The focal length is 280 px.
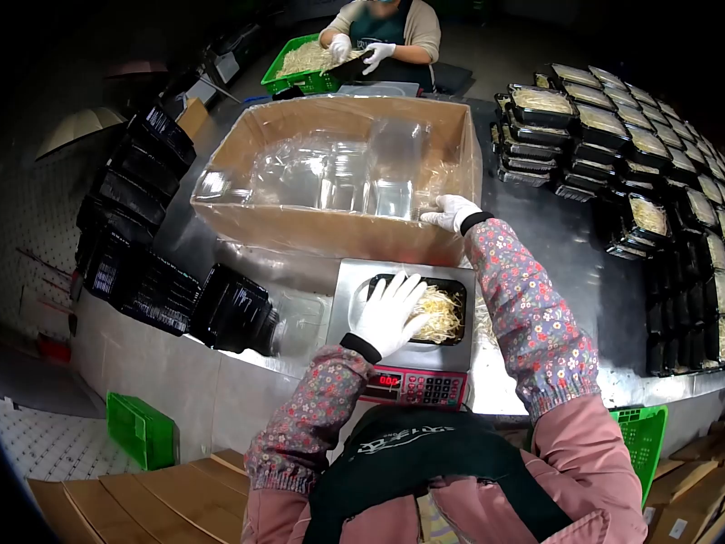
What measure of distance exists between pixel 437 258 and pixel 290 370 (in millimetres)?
447

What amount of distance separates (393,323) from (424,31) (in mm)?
1146

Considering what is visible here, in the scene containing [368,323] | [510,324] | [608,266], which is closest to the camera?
[510,324]

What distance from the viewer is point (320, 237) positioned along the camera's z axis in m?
0.625

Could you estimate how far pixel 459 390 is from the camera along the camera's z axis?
0.524m

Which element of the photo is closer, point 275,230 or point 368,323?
point 368,323

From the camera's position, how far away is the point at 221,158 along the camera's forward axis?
75.6 cm

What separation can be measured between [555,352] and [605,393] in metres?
0.594

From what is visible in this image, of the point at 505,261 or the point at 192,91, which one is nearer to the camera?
the point at 505,261

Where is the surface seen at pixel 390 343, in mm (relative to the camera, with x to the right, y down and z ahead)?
(42, 111, 424)

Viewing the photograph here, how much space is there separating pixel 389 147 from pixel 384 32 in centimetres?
62.1

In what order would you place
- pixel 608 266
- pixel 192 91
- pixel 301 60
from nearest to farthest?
pixel 608 266
pixel 301 60
pixel 192 91

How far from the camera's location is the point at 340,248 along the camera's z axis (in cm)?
64.4

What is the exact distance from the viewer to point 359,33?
2.867 feet

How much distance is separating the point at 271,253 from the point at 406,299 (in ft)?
1.566

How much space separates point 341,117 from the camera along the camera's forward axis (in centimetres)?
81.2

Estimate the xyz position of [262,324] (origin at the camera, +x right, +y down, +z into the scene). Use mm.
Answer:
(-260, 135, 682)

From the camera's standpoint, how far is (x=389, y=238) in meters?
0.570

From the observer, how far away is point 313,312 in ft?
2.302

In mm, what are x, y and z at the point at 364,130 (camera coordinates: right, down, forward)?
(0, -467, 842)

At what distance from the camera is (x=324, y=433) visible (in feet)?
1.119

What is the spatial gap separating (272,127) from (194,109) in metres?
0.724
